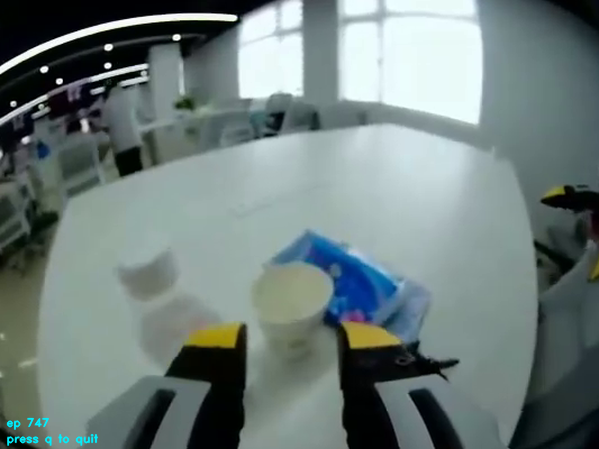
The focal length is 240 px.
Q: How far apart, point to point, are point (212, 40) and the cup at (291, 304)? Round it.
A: 6.0m
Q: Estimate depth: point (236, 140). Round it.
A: 2.4m
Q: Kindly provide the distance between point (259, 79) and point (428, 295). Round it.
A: 4.3m
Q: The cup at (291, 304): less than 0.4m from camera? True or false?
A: true
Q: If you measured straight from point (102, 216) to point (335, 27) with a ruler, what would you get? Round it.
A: 3.3m
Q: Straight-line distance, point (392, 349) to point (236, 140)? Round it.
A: 2.6m
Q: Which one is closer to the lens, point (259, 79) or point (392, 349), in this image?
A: point (392, 349)
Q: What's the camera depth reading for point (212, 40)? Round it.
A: 3.9m
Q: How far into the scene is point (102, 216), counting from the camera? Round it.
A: 0.5m
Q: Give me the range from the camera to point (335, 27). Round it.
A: 2.3m
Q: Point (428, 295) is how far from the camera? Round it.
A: 0.3m
